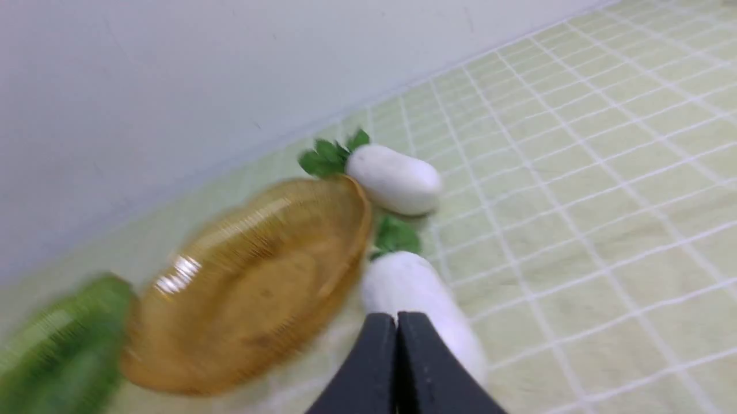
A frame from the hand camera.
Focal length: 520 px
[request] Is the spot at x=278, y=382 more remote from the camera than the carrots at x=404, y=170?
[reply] I'd need a view that shows the carrots, and this one doesn't.
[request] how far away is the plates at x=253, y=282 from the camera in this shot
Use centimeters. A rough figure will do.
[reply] It's 51 cm away.
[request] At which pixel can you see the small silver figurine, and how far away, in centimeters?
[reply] I can't tell, because I don't see any small silver figurine.
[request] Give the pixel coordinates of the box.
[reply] I can't tell, because I don't see any box.
